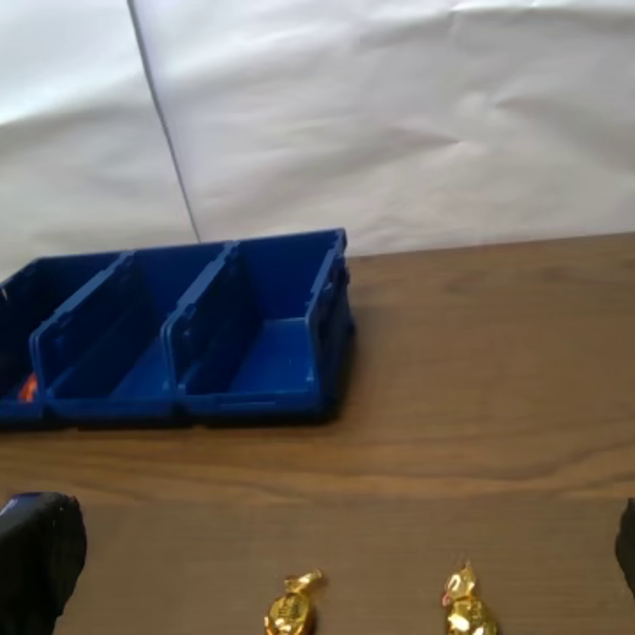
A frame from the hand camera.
Operator: The blue tray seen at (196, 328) closer than 60 centimetres to the fingertips? Answer yes or no.
Robot: yes
